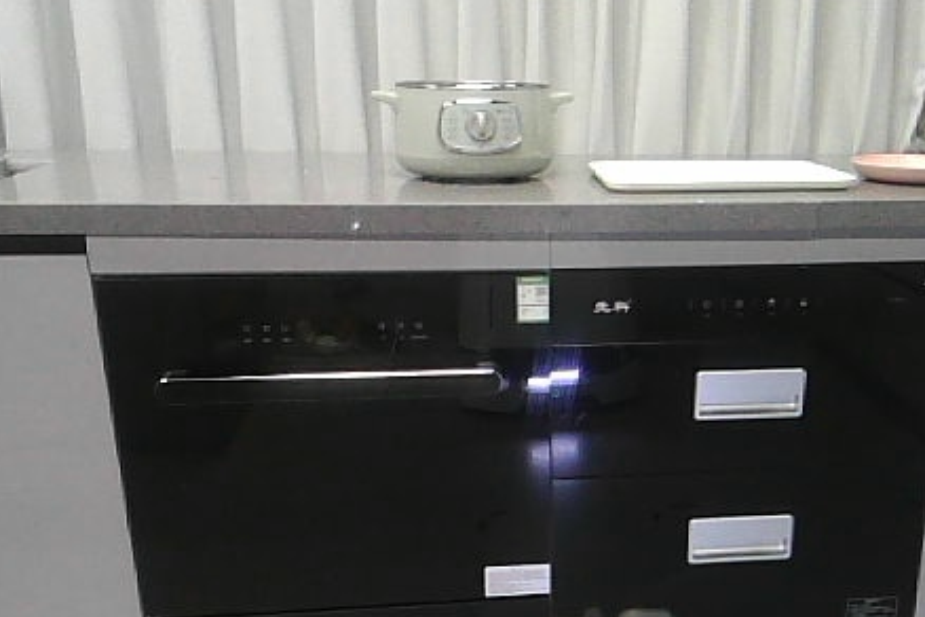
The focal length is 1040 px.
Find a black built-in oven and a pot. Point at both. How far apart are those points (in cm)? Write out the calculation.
Black built-in oven: pixel (387, 468), depth ≈ 147.0 cm
Pot: pixel (463, 129), depth ≈ 148.5 cm
Difference in the image plane ≈ 49.1 cm
Depth difference = 148.5 - 147.0 = 1.5 cm
Straight-line distance = √(difference in the image plane² + depth difference²) = √(49.1² + 1.5²) = 49.1 cm
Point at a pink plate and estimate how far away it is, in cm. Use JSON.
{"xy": [904, 170], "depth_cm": 155.4}
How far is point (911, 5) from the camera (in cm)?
197.0
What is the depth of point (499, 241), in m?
1.391
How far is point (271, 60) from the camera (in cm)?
186.6
